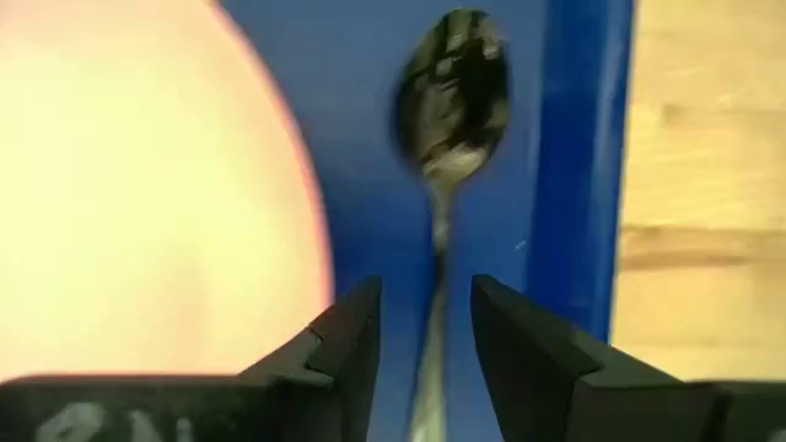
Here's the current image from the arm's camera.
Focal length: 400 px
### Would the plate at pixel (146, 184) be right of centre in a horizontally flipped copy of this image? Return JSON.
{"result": "yes"}

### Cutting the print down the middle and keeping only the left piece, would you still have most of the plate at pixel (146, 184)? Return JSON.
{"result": "yes"}

